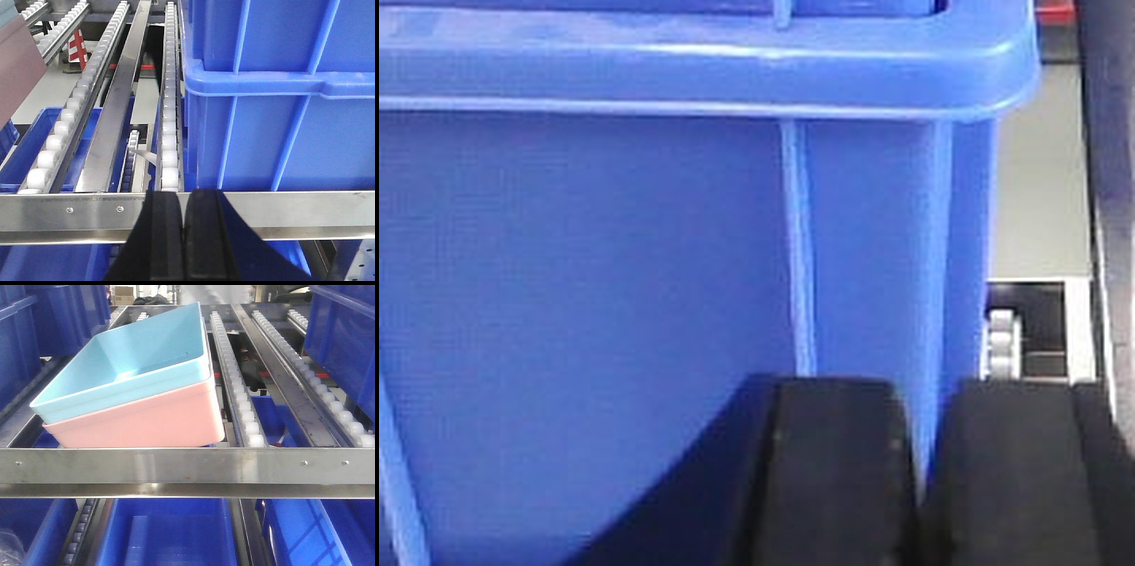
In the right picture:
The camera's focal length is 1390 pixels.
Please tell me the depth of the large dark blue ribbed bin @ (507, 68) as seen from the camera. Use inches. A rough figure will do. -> I'd say 11 in.
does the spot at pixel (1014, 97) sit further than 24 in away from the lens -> no
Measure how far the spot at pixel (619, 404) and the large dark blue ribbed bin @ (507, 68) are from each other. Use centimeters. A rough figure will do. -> About 10 cm apart.
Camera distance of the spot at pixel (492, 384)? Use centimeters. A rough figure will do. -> Maybe 33 cm.
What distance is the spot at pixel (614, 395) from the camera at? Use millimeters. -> Estimated at 335 mm.
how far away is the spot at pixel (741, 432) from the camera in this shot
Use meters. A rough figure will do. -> Roughly 0.11 m.
